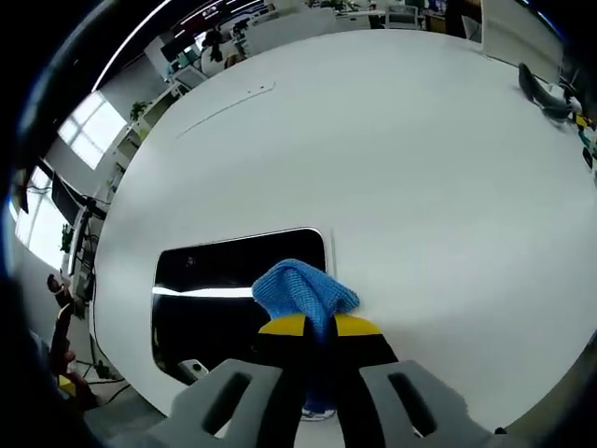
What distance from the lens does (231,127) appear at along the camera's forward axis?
288 millimetres

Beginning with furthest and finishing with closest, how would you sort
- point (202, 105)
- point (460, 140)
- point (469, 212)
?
point (202, 105) > point (460, 140) > point (469, 212)

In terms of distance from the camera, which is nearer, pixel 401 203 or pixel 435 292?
pixel 435 292

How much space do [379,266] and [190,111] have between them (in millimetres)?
645

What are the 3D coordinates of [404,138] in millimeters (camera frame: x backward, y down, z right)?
(-181, -97, 104)

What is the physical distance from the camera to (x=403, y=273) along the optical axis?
130mm

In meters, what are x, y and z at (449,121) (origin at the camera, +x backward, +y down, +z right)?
(-0.176, -0.135, 0.180)

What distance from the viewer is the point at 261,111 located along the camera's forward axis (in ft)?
0.928

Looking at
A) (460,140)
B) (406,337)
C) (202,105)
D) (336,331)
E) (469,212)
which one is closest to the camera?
(336,331)

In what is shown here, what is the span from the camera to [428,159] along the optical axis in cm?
16.3

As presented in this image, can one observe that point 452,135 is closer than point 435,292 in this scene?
No

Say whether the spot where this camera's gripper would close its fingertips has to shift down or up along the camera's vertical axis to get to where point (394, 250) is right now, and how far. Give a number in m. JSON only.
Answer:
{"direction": "up", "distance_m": 0.038}

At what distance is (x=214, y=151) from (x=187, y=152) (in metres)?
0.098

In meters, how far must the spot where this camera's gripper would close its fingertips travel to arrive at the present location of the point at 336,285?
0.033

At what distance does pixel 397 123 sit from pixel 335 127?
7.7cm

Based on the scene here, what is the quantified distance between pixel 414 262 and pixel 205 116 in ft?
1.626

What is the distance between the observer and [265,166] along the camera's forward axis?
21.5cm

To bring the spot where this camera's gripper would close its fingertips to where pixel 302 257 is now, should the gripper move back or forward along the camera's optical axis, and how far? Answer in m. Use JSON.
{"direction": "forward", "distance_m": 0.024}

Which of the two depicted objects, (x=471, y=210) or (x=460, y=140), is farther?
(x=460, y=140)

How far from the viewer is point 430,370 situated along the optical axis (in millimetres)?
93

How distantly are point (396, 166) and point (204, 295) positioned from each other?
22.3cm

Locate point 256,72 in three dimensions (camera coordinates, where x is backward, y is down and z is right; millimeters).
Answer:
(-424, -451, -151)

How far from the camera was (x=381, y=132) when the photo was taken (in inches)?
7.57

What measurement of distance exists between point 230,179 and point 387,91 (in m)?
0.262

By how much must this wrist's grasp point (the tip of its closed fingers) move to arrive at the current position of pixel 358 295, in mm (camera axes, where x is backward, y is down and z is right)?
(-5, -6, 25)

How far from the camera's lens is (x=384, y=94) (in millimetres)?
225

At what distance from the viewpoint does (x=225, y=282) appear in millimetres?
162
